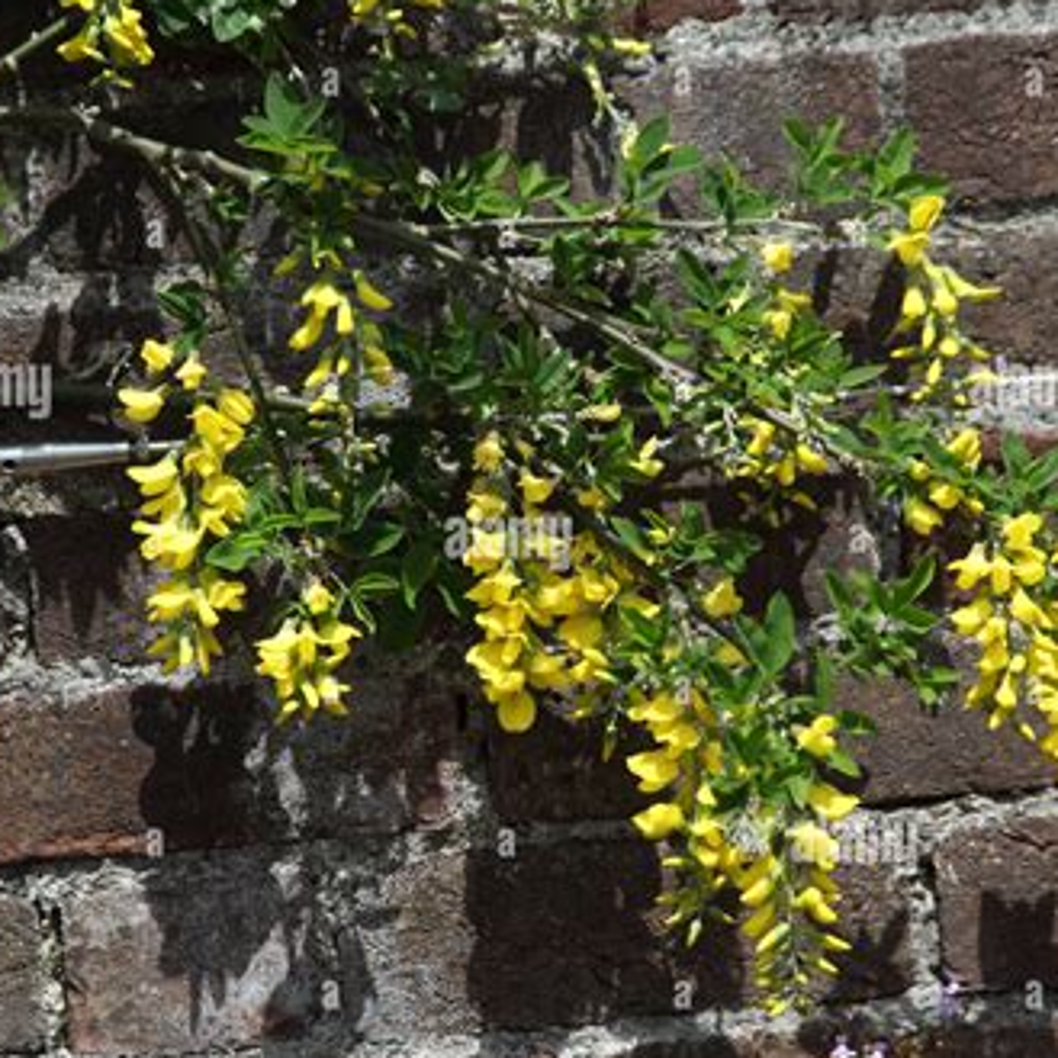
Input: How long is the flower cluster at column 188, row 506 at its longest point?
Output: approximately 11.6 centimetres
